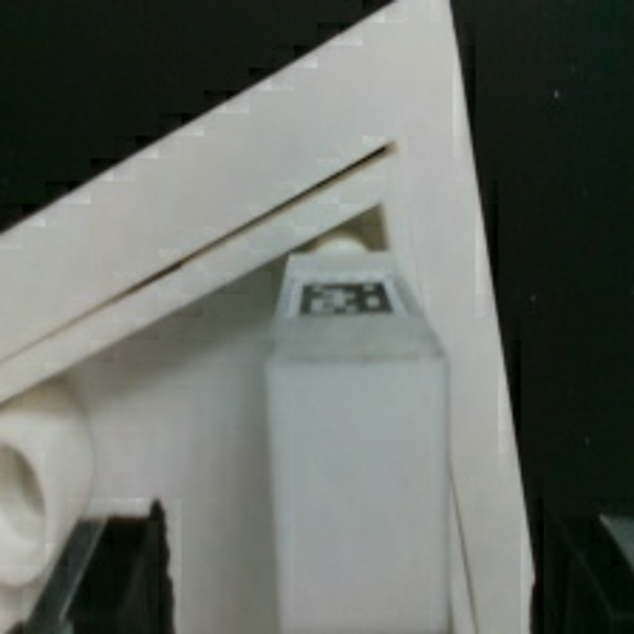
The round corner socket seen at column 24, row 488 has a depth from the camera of 16.7 centimetres.
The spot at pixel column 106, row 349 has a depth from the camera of 16.5 centimetres.
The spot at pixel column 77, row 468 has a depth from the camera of 15.9 centimetres.
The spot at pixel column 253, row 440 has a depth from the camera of 17.1 centimetres.
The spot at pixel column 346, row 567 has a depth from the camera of 7.8 centimetres.
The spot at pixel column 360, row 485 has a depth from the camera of 7.6 centimetres.
